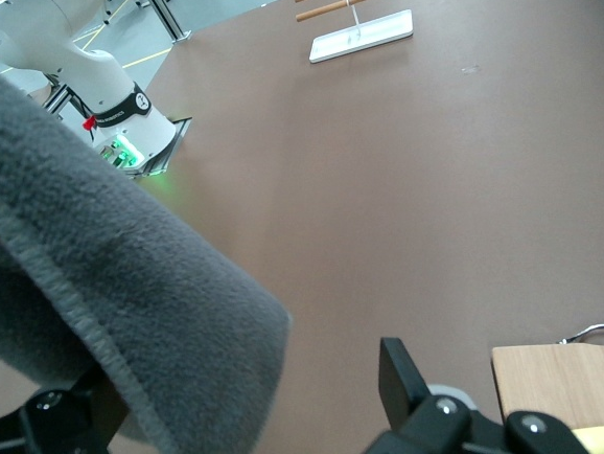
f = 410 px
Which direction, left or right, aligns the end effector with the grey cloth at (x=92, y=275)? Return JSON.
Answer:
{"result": "left"}
